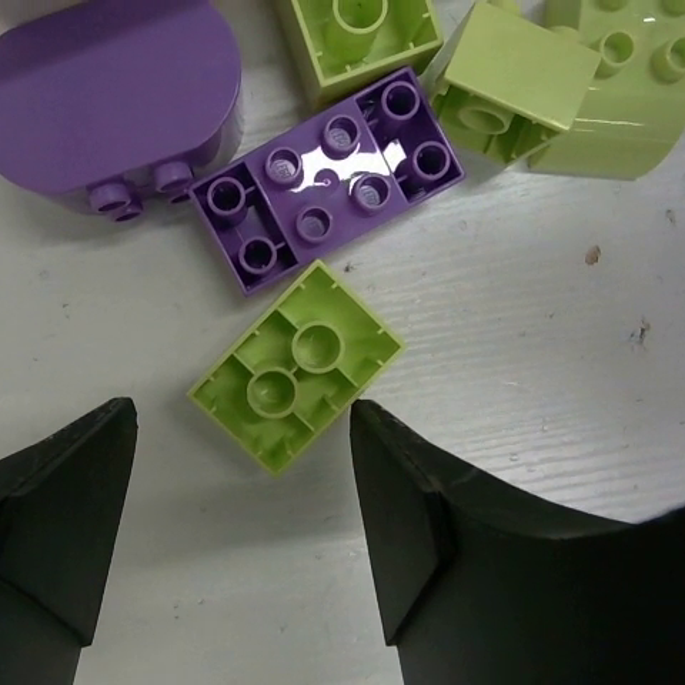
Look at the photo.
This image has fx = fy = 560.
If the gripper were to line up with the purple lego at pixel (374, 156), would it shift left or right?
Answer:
Right, as far as I can tell.
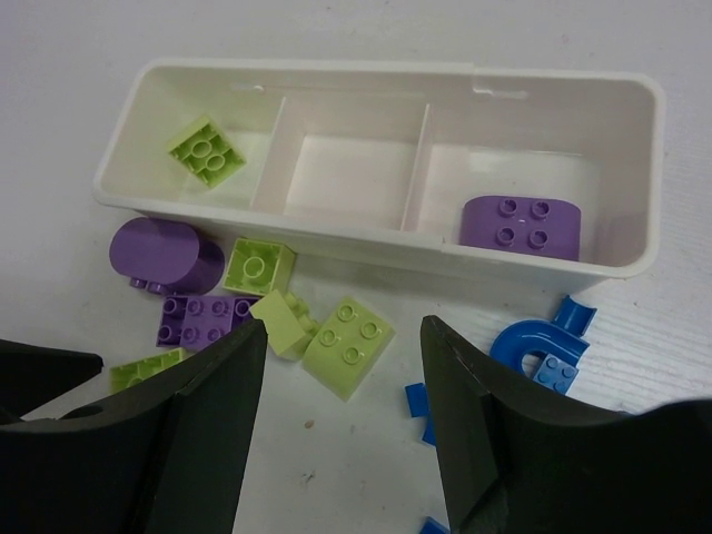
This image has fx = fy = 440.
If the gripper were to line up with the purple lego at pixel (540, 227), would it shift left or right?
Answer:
Right, as far as I can tell.
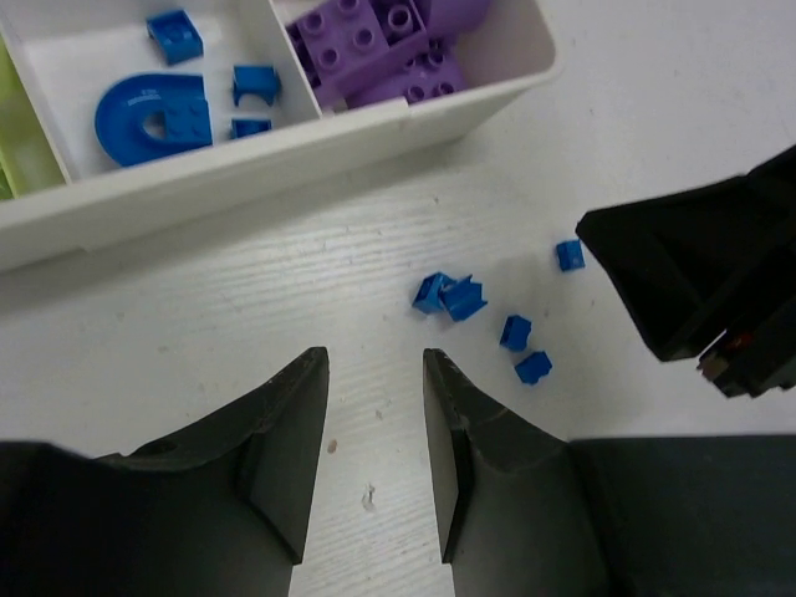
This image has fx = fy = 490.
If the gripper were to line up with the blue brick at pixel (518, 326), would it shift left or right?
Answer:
Right, as far as I can tell.
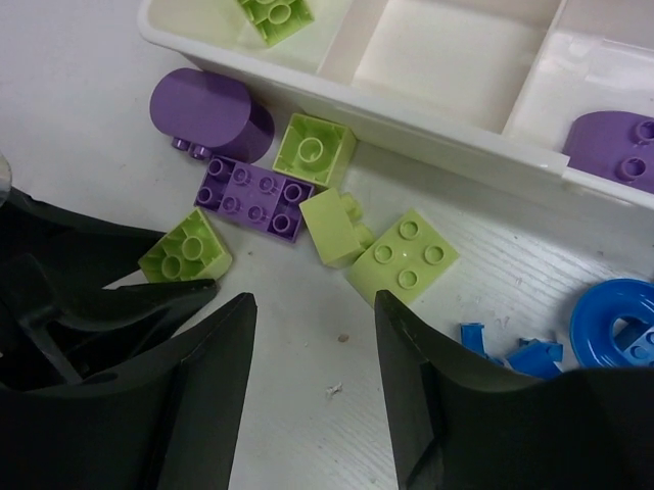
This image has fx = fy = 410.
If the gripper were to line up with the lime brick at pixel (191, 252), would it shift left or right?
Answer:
Left, as far as I can tell.
